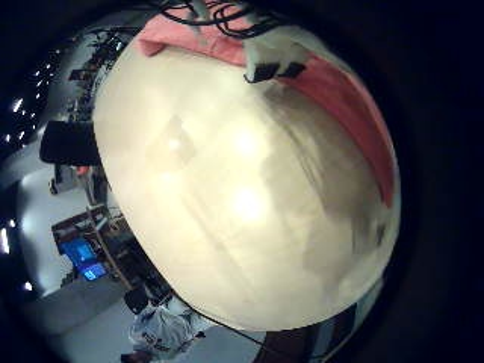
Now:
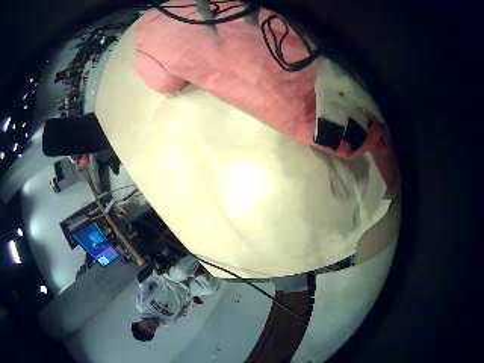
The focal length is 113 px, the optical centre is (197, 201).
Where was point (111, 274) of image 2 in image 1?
[97, 289]
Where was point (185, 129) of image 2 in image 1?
[189, 174]
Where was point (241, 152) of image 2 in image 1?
[272, 226]
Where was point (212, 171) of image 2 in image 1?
[223, 240]
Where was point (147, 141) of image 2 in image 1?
[138, 176]
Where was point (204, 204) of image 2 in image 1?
[207, 270]
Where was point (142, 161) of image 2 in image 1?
[132, 197]
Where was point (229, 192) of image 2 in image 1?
[242, 267]
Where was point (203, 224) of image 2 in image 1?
[202, 285]
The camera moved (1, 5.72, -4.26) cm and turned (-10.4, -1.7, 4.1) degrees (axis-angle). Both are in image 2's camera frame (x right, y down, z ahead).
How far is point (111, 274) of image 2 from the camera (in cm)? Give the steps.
In image 1: (97, 289)
Lens distortion: too large to triangulate
Depth by eye ~ 153.8 cm
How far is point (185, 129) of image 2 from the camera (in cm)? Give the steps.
In image 1: (189, 174)
Lens distortion: too large to triangulate
Depth by eye ~ 14.0 cm
